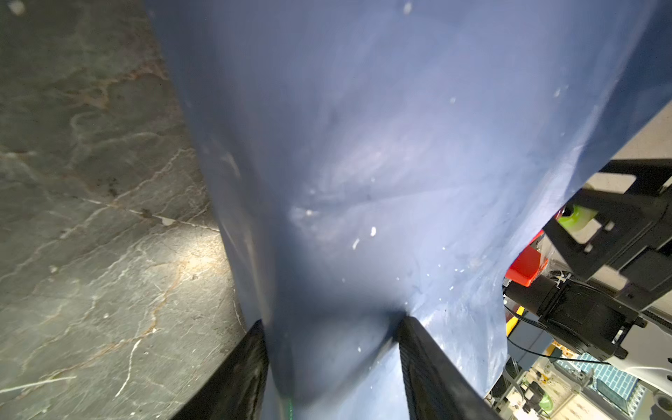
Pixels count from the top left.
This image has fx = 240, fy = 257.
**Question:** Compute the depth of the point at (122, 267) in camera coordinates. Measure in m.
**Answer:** 0.094

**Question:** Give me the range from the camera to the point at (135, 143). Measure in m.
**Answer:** 0.082

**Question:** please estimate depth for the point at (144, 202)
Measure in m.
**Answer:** 0.089

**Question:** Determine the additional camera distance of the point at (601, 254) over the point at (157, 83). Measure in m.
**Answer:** 0.075

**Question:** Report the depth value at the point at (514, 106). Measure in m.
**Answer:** 0.054

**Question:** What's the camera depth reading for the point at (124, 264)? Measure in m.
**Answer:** 0.093

